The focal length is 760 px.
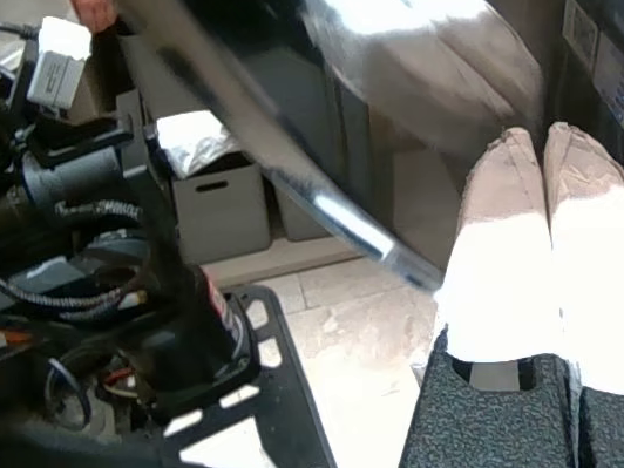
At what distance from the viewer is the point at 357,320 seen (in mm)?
1961

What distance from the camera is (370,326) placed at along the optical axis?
1944 mm

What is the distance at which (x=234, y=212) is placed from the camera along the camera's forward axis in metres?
1.982

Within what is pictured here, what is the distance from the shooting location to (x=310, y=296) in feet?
6.665

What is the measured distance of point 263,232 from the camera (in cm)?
204.8
